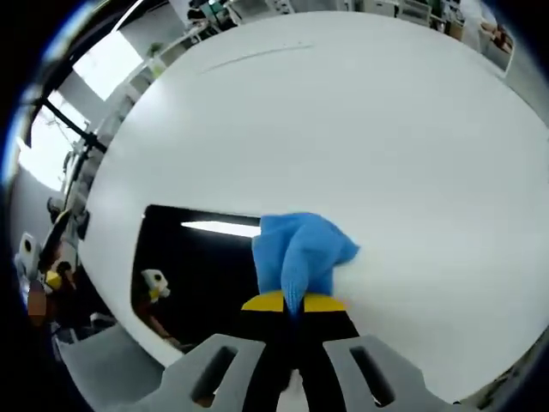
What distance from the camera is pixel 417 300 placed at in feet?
0.337

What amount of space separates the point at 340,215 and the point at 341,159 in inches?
2.14

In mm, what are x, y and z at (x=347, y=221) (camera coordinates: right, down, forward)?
(51, 9, 139)

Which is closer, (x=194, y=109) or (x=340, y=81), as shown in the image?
(x=340, y=81)

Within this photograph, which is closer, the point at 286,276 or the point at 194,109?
the point at 286,276

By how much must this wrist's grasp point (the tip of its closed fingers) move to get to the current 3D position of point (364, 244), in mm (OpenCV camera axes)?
(51, -28, 2)

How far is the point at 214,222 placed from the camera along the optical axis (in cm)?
16.3

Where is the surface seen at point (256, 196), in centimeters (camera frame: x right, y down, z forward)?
(-2.6, -1.2, 16.6)

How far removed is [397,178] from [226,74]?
36.3 centimetres

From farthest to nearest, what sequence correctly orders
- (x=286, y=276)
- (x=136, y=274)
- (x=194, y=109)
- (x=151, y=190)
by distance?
(x=194, y=109) > (x=151, y=190) > (x=136, y=274) > (x=286, y=276)

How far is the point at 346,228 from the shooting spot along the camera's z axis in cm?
13.7

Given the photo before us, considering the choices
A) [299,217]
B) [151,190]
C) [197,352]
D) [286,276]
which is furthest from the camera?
[151,190]

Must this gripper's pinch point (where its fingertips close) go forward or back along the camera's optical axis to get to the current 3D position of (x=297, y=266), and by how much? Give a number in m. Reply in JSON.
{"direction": "back", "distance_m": 0.030}

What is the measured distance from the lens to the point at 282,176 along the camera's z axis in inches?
6.53

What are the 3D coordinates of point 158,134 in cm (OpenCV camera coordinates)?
(-24.8, -14.8, 27.0)

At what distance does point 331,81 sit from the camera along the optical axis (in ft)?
0.656

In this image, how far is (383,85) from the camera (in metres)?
0.179

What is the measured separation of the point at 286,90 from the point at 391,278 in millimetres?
250

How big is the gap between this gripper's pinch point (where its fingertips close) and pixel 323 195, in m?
0.075

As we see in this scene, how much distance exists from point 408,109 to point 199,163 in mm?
270

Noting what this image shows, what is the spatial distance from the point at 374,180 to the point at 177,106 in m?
0.390

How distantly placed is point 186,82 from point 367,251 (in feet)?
1.740

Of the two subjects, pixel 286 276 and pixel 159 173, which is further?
pixel 159 173

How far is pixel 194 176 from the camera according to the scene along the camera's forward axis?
19.6 cm

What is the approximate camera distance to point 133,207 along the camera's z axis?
8.61 inches

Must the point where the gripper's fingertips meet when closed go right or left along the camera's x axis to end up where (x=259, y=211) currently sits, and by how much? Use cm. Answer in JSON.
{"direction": "left", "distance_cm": 3.3}

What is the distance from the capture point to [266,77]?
0.237 m
